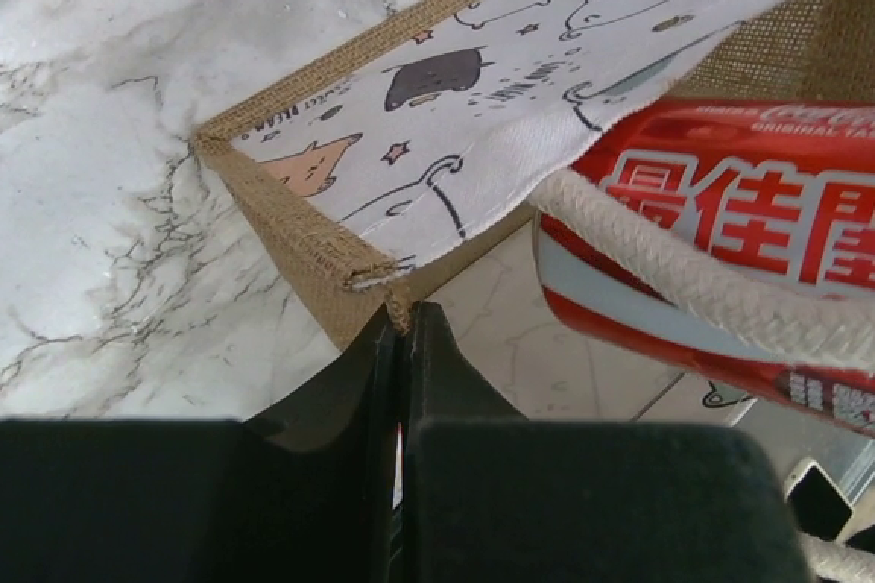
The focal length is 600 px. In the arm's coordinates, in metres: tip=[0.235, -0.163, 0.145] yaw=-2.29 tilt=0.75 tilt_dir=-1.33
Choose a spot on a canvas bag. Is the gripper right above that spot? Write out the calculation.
Canvas bag: at (834, 43)
Spot straight below the gripper: (274, 211)
Error right in the picture ≈ 0.152 m
Error up in the picture ≈ 0.068 m
Picture right, in the arm's axes = (cos(yaw), sin(yaw)) = (cos(-2.29), sin(-2.29)) = (-0.659, -0.752)
Picture up, in the arm's axes = (-sin(yaw), cos(yaw)) = (0.752, -0.659)
Move = error right × picture right + error up × picture up = 0.152 × (-0.659, -0.752) + 0.068 × (0.752, -0.659) = (-0.049, -0.159) m
Goal = tip + move = (0.235, -0.163) + (-0.049, -0.159) = (0.186, -0.322) m
Distance to move = √((-0.049)² + (-0.159)²) = 0.166 m
Lined up (within 0.02 m)? 0.166 ≥ 0.02, so no
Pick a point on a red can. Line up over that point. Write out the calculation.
Red can: at (798, 195)
Spot straight below the gripper: (274, 211)
Error right in the picture ≈ 0.039 m
Error up in the picture ≈ 0.038 m
Picture right, in the arm's axes = (cos(yaw), sin(yaw)) = (cos(-2.29), sin(-2.29)) = (-0.659, -0.752)
Picture up, in the arm's axes = (-sin(yaw), cos(yaw)) = (0.752, -0.659)
Move = error right × picture right + error up × picture up = 0.039 × (-0.659, -0.752) + 0.038 × (0.752, -0.659) = (0.003, -0.054) m
Goal = tip + move = (0.235, -0.163) + (0.003, -0.054) = (0.238, -0.217) m
Distance to move = √(0.003² + (-0.054)²) = 0.054 m
Lined up to begin with (within 0.02 m)? 0.054 ≥ 0.02, so no
